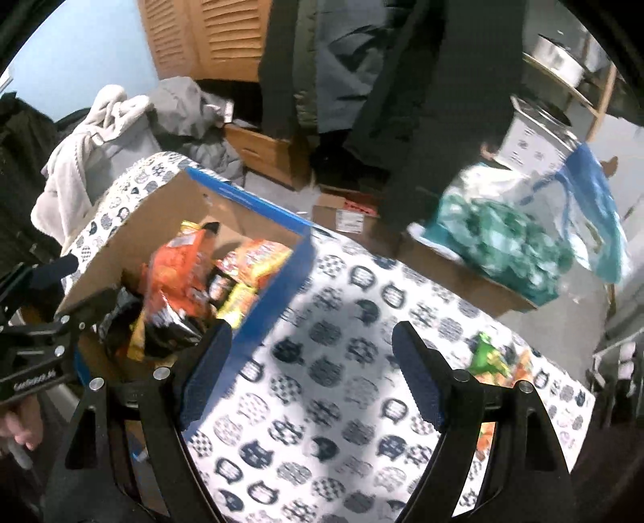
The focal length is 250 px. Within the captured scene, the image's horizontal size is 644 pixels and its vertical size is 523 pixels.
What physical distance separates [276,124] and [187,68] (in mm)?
542

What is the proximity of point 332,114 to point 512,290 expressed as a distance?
53.4 centimetres

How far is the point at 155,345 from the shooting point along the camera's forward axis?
21.2cm

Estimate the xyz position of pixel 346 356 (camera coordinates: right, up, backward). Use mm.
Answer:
(42, -115, -279)

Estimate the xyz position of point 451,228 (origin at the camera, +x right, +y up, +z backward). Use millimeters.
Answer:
(237, 54, -373)

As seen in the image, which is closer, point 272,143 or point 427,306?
point 427,306

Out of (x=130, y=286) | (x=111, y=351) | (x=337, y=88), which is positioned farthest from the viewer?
(x=337, y=88)

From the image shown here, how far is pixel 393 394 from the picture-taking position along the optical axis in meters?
0.27

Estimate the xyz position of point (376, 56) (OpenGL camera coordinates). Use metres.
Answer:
(0.132, 0.414, -0.365)

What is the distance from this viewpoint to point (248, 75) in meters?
0.56

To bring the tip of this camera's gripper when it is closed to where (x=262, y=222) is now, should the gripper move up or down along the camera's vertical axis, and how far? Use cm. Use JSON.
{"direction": "up", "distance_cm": 8.5}

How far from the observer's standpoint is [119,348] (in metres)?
0.24

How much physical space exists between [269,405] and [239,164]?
89.5 centimetres

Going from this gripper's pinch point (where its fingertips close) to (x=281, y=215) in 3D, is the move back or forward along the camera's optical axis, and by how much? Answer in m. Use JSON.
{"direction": "forward", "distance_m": 0.139}

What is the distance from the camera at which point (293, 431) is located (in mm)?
236

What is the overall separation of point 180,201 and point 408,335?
1.212 ft

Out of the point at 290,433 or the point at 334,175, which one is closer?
the point at 290,433

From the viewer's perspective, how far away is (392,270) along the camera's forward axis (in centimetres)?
33.1

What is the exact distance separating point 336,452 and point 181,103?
932 mm

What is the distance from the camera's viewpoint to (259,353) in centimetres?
29.8

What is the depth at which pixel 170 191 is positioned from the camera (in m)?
0.32

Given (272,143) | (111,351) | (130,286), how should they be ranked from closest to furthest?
(111,351) < (130,286) < (272,143)

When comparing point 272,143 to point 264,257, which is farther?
point 272,143

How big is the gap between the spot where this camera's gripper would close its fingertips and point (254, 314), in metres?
0.11

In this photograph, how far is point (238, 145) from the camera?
0.86 metres

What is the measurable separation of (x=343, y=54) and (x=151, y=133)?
0.48 metres

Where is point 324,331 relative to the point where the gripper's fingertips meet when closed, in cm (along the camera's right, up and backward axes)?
(1.5, -5.2, -17.2)
